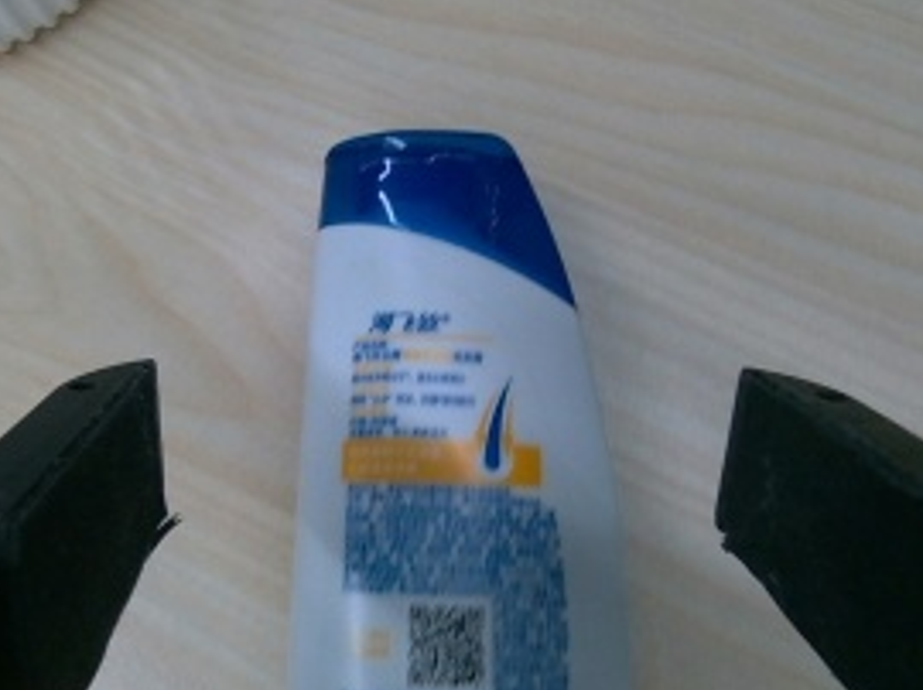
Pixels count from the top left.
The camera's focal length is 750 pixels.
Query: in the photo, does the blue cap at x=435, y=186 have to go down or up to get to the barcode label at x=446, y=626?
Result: down
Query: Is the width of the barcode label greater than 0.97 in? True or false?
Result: False.
